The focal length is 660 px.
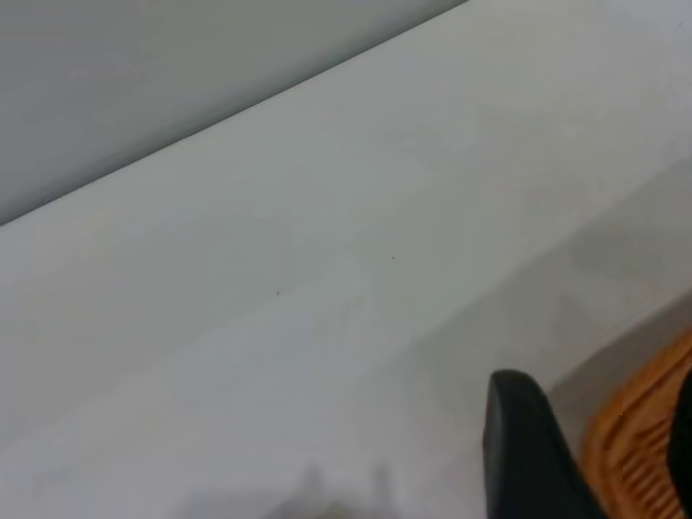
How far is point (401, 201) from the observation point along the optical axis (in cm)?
44.7

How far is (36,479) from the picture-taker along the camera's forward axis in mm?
364

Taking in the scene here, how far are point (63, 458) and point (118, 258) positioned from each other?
12.5 cm

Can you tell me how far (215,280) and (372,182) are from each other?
4.94 inches

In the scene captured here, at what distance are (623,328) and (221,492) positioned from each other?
249 mm

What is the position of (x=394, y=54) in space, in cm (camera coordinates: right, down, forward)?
(3.1, -16.2, 50.4)

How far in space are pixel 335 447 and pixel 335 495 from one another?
0.99 inches

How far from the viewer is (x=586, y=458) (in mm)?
346

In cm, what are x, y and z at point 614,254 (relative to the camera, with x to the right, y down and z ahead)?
(16.5, -0.8, 42.2)

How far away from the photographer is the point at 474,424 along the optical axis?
36.8 cm

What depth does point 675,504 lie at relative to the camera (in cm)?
33.7

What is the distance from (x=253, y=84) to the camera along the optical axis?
19.48 inches

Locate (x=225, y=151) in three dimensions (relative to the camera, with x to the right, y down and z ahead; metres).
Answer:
(-0.089, -0.081, 0.462)

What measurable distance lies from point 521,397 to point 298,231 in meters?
0.33

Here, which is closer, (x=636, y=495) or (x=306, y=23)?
(x=636, y=495)

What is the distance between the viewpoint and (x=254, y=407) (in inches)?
14.89

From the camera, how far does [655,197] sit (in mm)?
443

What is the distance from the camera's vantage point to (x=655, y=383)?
1.109ft

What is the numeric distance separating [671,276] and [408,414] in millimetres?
188
